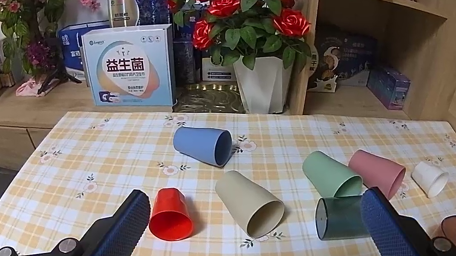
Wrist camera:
Toward the green cup at 337,215: must the rose pot at 264,86 shift left or right in the frame?
1) right
2) left
Answer:
1
On screen, is the white cup at 431,178 positioned down or up compared with the rose pot at 264,86?
1) down
2) up
Answer:
1
Compared to the green cup at 337,215, is the rose pot at 264,86 down or up on screen?
1) down
2) up
Answer:
2
Across the image, toward the beige cup at 252,205, which way does the green cup at 337,215 need to go? Left or right?
1) left
2) right
Answer:
1
With the wrist camera held in place, toward which side should the white cup at 431,178 be moved to centre it horizontally in the image?
1) right
2) left
Answer:
2
